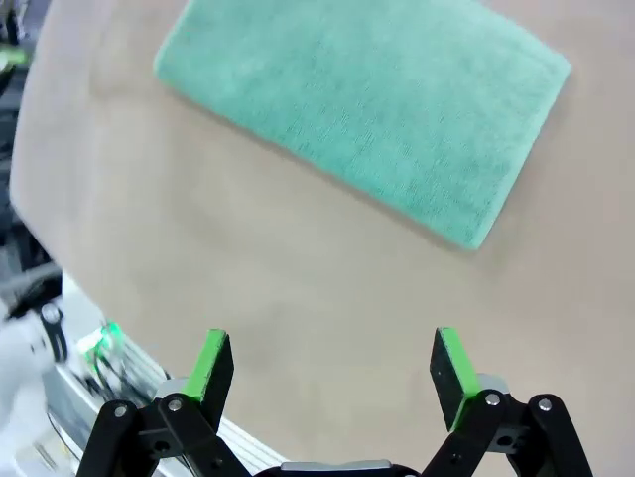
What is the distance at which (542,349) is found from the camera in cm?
25.3

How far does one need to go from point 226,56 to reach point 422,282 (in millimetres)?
270

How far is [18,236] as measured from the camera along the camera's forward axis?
4.619 ft

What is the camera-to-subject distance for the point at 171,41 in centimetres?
31.5

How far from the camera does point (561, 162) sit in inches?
8.76

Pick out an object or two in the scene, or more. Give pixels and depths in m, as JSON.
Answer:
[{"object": "green towel", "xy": [369, 111], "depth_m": 0.266}]

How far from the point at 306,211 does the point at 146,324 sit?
0.272 m

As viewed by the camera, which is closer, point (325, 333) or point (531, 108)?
point (531, 108)

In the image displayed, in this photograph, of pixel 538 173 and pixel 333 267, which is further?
pixel 333 267

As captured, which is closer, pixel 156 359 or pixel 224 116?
pixel 224 116

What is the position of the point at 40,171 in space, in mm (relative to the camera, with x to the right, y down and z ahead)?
(-465, -125, 459)

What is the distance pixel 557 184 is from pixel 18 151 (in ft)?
2.630

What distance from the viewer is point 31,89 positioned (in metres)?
0.441

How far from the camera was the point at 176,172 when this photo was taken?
1.138 feet

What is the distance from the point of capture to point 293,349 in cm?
33.9

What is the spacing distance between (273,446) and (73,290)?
1.869ft

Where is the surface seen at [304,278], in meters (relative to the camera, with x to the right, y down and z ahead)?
(-0.014, 0.028, 0.319)

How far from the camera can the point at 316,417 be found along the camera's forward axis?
349mm
